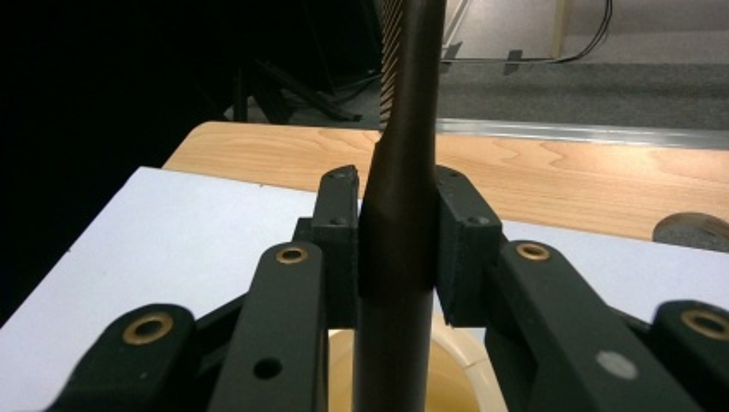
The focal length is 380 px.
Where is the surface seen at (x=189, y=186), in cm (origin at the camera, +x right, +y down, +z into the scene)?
(-19.0, -2.1, 40.8)

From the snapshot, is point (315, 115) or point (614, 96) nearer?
point (614, 96)

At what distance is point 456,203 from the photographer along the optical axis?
0.087 meters

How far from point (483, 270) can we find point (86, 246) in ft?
1.493

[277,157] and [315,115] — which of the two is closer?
[277,157]

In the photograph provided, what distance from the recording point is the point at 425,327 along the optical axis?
0.096 metres

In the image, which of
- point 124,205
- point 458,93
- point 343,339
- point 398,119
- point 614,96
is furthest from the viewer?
point 458,93

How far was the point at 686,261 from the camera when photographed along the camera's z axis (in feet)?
0.734

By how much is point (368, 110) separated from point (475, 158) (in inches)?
45.84

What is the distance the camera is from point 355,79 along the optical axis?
151.7 centimetres

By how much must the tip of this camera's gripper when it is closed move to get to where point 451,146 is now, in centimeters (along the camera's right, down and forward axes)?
(7.5, -6.3, 24.8)

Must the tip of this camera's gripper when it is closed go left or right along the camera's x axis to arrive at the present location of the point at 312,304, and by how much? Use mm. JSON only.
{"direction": "left", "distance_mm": 17}

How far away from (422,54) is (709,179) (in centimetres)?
30.0

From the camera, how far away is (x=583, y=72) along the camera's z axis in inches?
50.31

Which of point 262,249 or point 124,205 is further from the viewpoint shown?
point 124,205

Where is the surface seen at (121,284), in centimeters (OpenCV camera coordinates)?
(-23.0, 7.5, 35.2)

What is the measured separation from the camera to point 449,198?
89 millimetres

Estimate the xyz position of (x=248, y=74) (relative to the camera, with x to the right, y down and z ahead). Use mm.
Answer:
(-405, -461, 1310)

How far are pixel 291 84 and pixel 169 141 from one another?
1.675ft

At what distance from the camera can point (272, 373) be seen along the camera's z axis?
52mm

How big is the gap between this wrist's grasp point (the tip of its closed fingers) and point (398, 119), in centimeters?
3.5

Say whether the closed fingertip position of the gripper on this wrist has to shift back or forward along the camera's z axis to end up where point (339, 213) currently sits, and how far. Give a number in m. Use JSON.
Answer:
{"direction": "back", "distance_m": 0.027}

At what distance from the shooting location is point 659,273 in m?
0.225

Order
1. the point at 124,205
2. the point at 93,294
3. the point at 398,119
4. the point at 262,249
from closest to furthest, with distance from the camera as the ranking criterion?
the point at 398,119
the point at 262,249
the point at 93,294
the point at 124,205

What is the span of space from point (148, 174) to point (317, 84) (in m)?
1.095

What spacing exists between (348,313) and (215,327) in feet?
0.091

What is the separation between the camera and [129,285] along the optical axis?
0.348 meters
